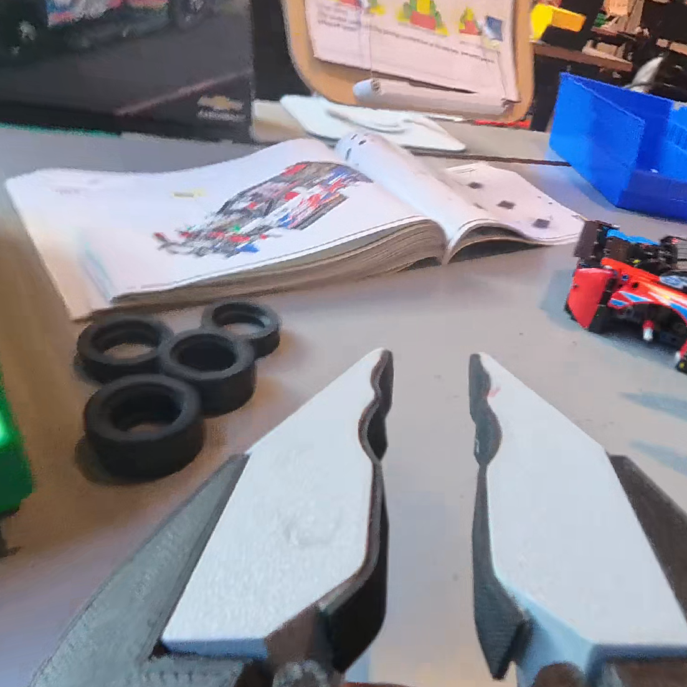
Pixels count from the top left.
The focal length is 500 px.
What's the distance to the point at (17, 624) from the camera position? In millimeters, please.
172 mm
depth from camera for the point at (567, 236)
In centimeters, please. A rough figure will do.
52 cm
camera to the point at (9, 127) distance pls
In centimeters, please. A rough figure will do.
52 cm
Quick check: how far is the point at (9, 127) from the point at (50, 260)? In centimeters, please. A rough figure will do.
25 cm
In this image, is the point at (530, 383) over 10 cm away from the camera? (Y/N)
Y
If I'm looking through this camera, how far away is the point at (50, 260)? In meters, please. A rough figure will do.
0.35 m
